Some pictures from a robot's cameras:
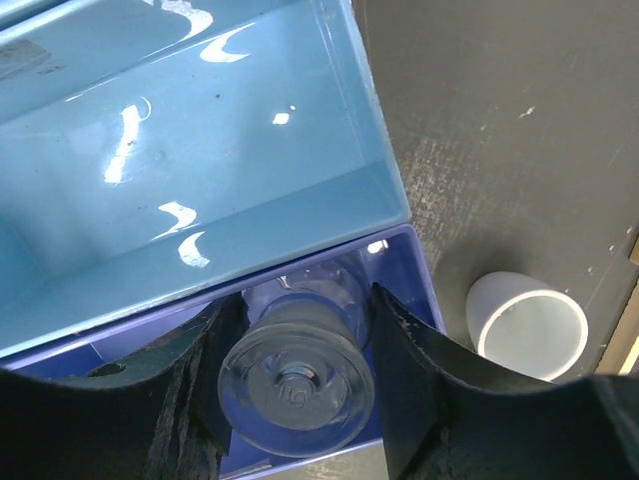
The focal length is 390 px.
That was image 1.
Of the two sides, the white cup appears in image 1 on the right.
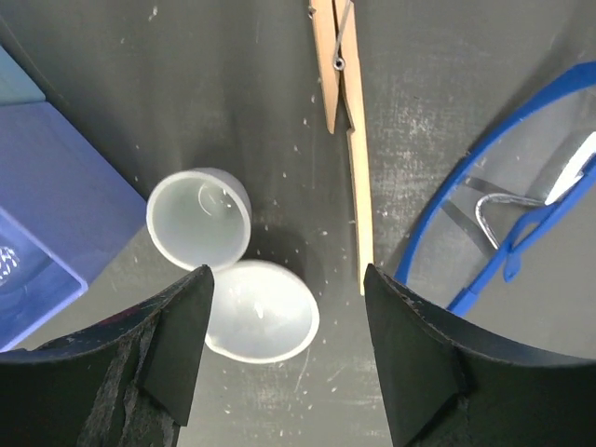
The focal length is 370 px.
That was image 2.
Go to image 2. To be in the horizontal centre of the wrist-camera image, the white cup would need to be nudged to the right.
